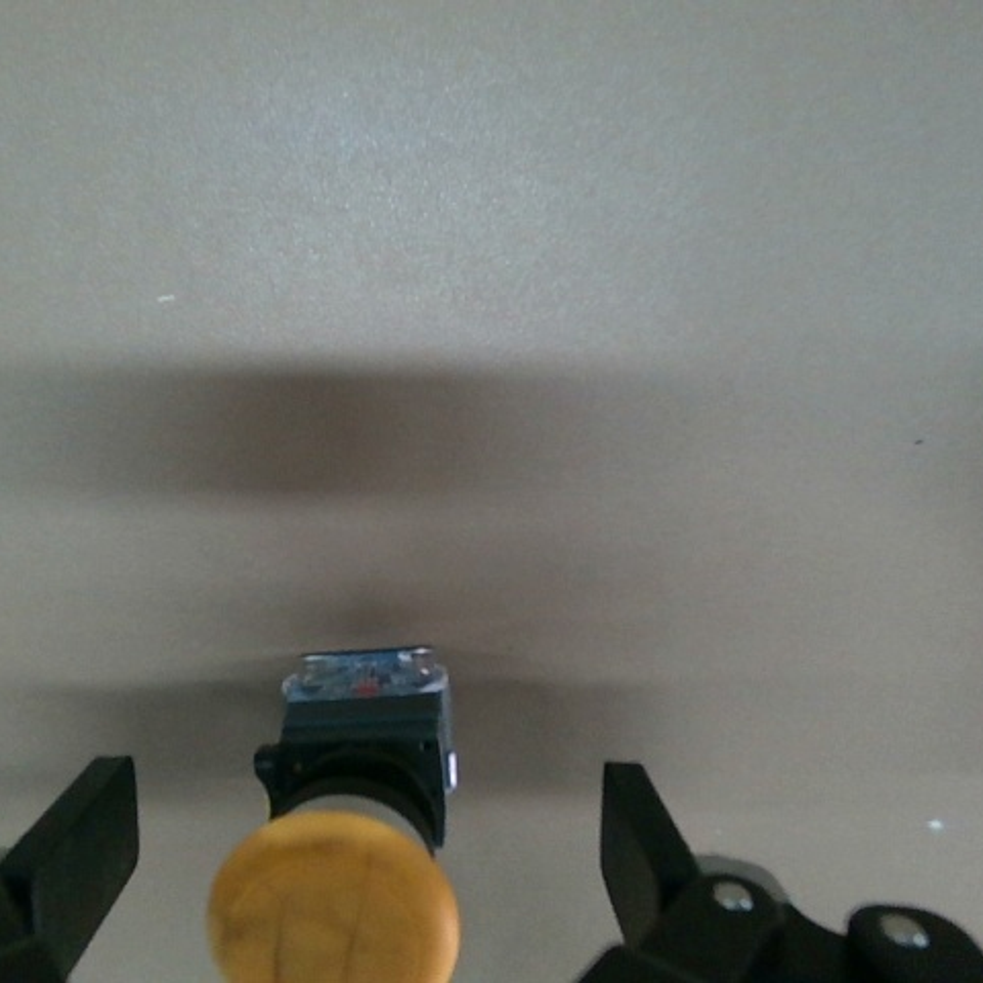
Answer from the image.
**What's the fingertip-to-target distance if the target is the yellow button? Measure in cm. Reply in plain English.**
The distance separating the yellow button from the fingertips is 4.8 cm.

